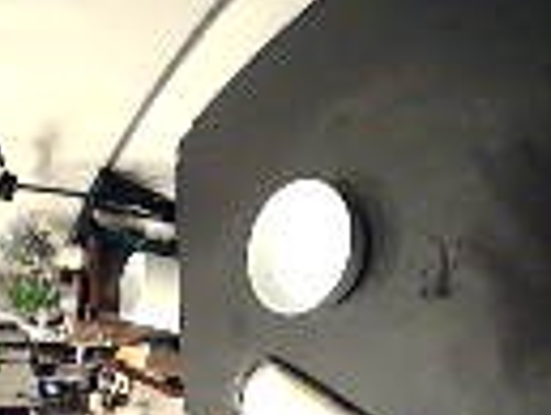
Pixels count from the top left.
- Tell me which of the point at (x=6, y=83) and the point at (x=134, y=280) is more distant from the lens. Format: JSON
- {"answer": "point at (x=134, y=280)"}
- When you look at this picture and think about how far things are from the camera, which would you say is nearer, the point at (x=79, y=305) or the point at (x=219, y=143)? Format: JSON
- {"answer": "point at (x=219, y=143)"}
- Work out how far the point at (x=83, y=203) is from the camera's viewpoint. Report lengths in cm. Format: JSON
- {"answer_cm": 123.1}
